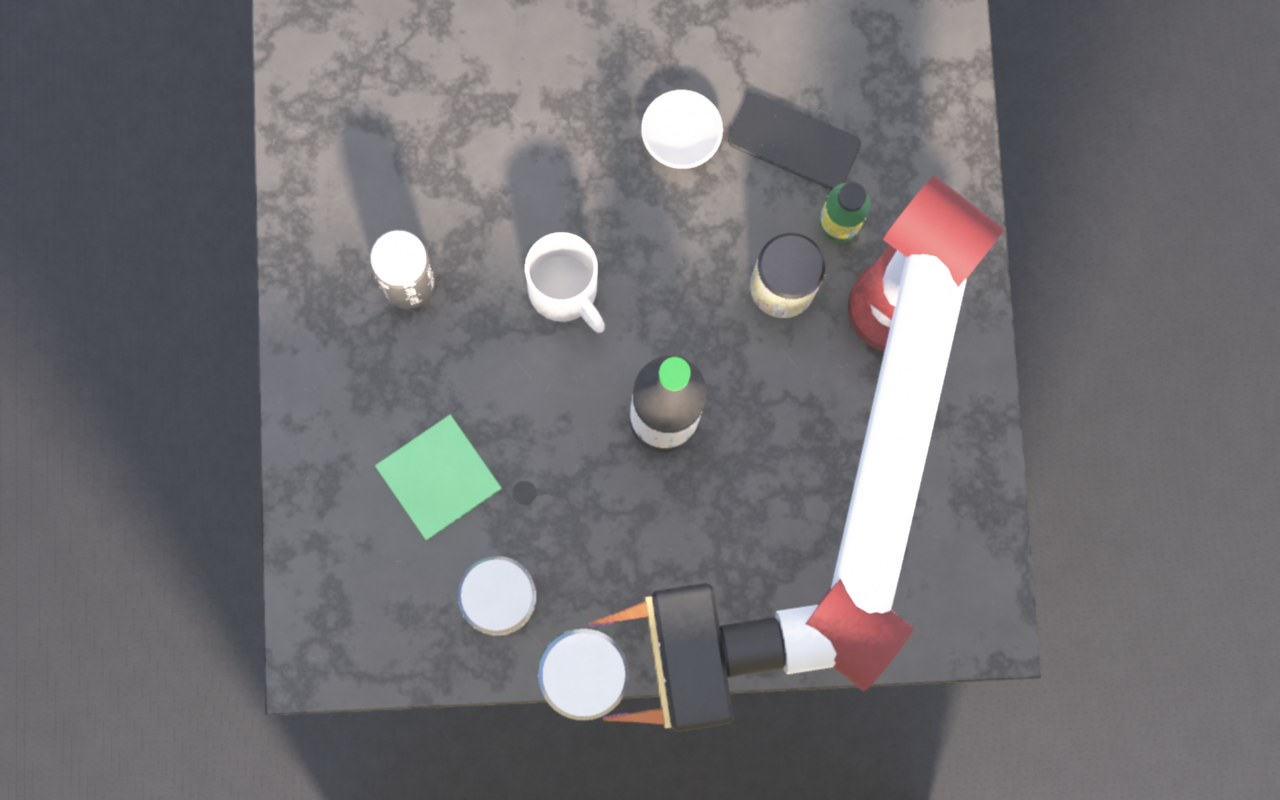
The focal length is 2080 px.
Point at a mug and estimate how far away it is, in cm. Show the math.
Location: (563, 279)
Edges: (556, 233), (567, 320)
Size in the image = √((567 − 556)² + (320 − 233)²) = 88 px
True size ≈ 9.7 cm
Depth = focal length × true size ÷ size in the image = 2080 × 9.7 ÷ 88 = 229.3 cm
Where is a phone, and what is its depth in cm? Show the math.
Location: (794, 141)
Edges: (737, 117), (851, 166)
Size in the image = √((851 − 737)² + (166 − 117)²) = 124 px
True size ≈ 14.3 cm
Depth = focal length × true size ÷ size in the image = 2080 × 14.3 ÷ 124 = 239.9 cm
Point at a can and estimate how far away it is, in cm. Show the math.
Location: (583, 674)
Edges: (583, 628), (583, 719)
Size in the image = 719 − 628 = 91 px
True size ≈ 8.5 cm
Depth = focal length × true size ÷ size in the image = 2080 × 8.5 ÷ 91 = 194.3 cm
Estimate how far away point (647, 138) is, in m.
2.363
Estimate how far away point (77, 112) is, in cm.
333.8
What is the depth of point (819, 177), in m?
2.375
